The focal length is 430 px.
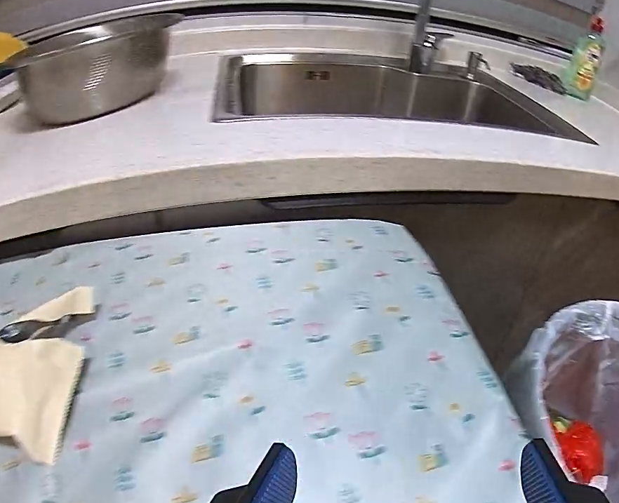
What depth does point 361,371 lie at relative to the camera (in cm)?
28.4

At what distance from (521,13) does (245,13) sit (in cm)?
67.6

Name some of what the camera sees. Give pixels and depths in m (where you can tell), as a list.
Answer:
- patterned tablecloth (278, 383): 0.276 m
- yellow torn wrapper (7, 393)

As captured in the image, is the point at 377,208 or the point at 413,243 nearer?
the point at 413,243

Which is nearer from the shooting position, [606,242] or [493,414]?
[493,414]

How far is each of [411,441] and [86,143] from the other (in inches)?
18.15

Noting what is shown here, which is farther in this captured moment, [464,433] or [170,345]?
[170,345]

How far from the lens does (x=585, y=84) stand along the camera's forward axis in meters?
0.83

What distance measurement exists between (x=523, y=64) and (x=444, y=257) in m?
0.74

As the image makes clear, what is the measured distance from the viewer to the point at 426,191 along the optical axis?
17.84 inches

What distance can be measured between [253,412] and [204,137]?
29.7 centimetres

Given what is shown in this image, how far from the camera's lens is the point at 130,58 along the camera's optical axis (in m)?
0.50

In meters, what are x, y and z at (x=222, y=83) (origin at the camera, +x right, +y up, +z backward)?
(-0.139, 0.255, -0.616)

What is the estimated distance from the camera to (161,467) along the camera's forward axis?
0.736ft

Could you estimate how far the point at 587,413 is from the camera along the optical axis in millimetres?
389

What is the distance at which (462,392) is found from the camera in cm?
26.8

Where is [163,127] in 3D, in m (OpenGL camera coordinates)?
(-0.174, 0.147, -0.472)

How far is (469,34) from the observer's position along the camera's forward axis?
3.038 ft
